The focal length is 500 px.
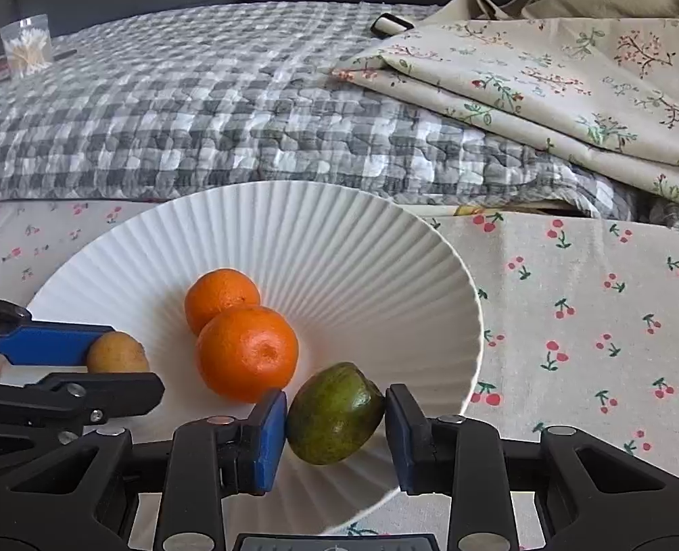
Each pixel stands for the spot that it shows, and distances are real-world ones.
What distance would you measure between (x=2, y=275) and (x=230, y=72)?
0.253 metres

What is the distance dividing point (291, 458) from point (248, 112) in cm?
27.3

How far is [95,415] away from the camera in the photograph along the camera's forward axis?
0.501 ft

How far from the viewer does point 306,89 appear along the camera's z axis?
0.371 metres

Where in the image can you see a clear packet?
[28,46]

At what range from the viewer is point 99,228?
1.119ft

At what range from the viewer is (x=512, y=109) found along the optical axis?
31.4cm

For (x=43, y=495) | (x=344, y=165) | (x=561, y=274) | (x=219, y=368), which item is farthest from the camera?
(x=344, y=165)

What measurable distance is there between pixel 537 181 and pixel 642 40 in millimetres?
226

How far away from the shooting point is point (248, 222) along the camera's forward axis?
27.8cm

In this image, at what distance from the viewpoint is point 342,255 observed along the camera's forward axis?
25.5 cm

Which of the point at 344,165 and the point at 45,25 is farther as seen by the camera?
the point at 45,25

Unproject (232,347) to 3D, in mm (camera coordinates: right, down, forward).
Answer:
(-43, 29, 197)

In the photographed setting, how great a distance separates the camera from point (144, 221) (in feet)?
0.899

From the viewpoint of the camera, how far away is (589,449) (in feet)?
0.258

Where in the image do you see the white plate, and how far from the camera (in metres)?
(405, 243), 0.242 metres

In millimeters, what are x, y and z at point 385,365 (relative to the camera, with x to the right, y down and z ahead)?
(19, 37, 205)

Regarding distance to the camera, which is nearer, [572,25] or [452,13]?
[572,25]

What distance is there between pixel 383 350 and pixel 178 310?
0.110m
